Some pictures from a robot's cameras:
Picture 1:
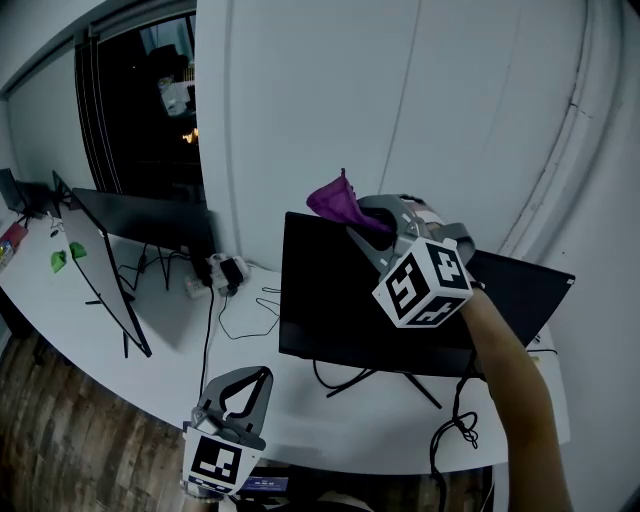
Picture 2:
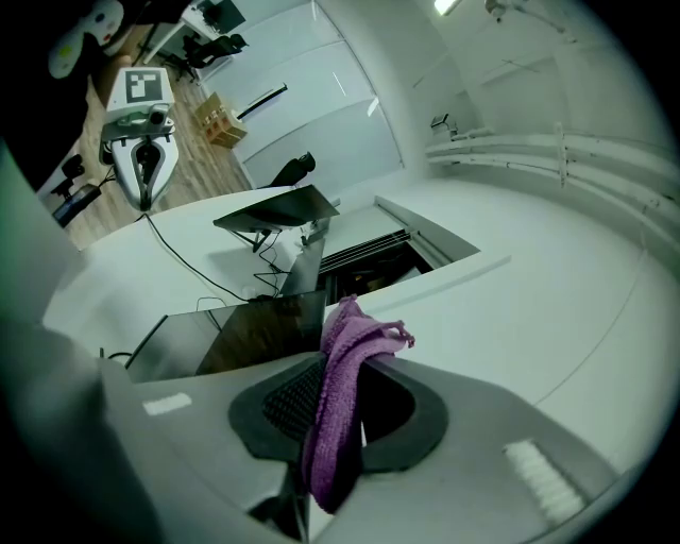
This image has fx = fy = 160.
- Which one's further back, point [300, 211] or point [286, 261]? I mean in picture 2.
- Point [286, 261]
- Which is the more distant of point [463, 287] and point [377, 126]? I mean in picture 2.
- Point [377, 126]
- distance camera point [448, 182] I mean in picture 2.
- 169.5 cm
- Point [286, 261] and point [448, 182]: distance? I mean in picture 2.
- 218.4 cm
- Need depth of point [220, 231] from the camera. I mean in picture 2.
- 60.2 cm
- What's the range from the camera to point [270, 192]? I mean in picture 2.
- 119.3 cm
